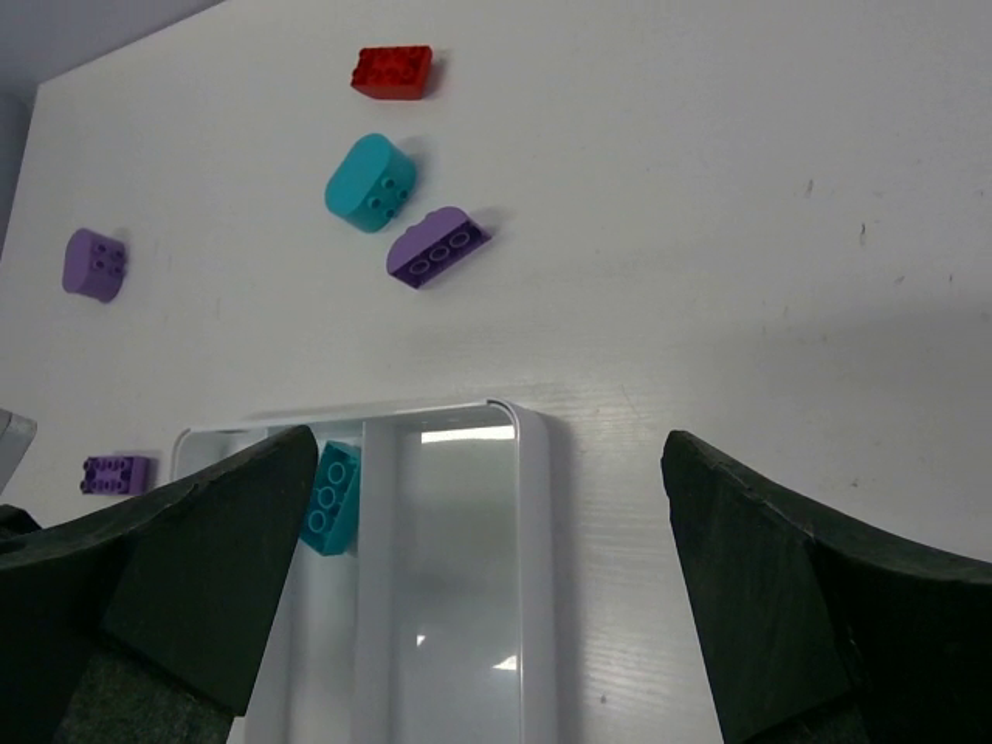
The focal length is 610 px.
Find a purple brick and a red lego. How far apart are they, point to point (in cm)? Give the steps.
Purple brick: at (436, 244), depth ≈ 37.8 cm
Red lego: at (391, 73), depth ≈ 43.9 cm
Gap in the image plane ≈ 14.2 cm
Depth gap = 43.9 - 37.8 = 6.1 cm
Straight-line distance = sqrt(gap in the image plane^2 + depth gap^2) = sqrt(14.2^2 + 6.1^2) = 15.5 cm
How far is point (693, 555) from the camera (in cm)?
12.5
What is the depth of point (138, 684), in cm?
8.0
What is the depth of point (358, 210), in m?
0.411
